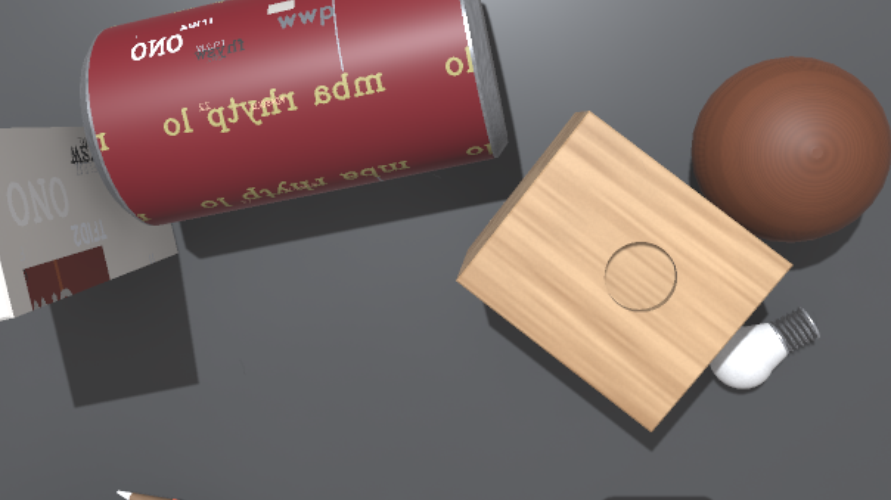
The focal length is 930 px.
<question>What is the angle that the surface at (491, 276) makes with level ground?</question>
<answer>0°</answer>
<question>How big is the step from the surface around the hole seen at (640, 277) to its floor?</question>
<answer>0.4 cm</answer>
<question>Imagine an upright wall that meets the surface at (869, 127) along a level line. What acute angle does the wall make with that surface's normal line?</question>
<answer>38°</answer>
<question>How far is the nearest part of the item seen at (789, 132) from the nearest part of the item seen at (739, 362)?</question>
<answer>2.8 cm</answer>
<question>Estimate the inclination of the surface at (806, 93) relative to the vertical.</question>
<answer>53°</answer>
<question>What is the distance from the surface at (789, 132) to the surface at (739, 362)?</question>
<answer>8.3 cm</answer>
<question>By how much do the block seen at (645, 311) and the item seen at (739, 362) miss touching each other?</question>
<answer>1.4 cm</answer>
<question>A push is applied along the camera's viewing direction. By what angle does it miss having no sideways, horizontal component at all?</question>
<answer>9°</answer>
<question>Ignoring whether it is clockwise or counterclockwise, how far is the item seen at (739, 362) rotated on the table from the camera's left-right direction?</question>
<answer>30°</answer>
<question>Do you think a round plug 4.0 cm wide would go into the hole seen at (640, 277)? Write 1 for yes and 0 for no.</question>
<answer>0</answer>
